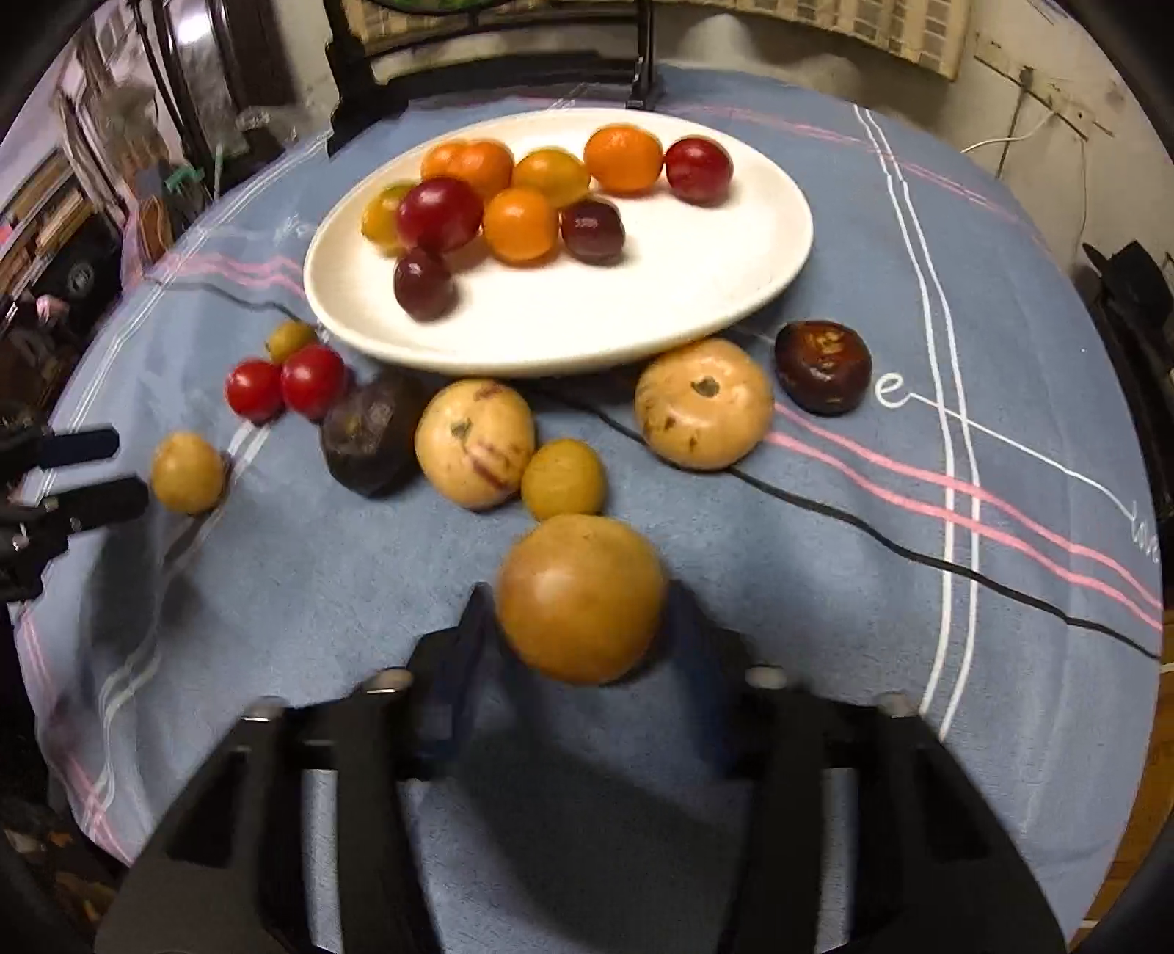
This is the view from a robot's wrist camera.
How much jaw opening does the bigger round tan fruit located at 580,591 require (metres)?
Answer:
0.041 m.
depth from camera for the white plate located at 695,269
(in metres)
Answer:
0.184 m.
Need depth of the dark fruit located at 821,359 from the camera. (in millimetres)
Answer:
147 mm.
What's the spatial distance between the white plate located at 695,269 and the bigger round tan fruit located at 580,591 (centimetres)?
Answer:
15.5 cm.
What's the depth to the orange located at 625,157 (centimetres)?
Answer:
19.6 cm.
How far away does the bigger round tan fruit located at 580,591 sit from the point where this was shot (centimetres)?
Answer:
10.1 cm.
